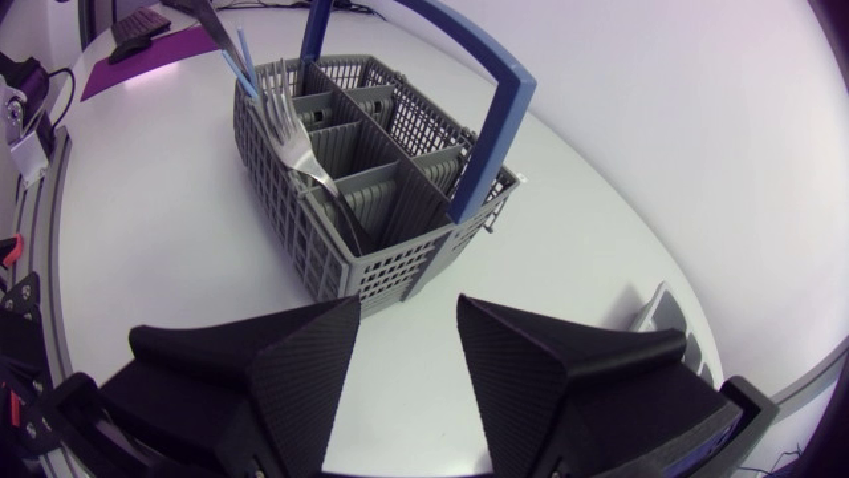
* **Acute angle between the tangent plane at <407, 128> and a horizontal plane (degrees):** 86
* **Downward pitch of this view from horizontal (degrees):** 50
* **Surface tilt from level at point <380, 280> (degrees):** 89
